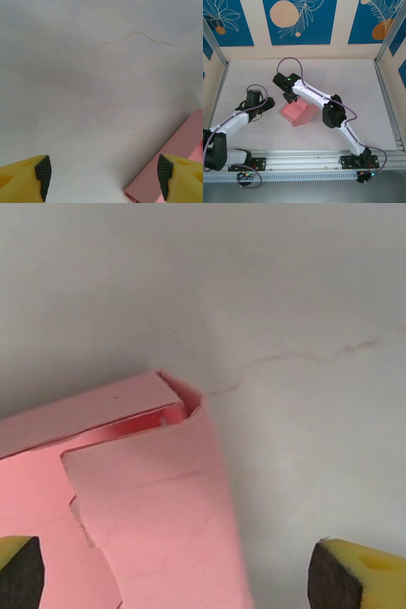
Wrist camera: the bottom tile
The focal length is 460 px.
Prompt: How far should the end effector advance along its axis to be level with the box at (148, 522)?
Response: ~1.3 inches

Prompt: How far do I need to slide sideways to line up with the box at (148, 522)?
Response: 0.3 inches left

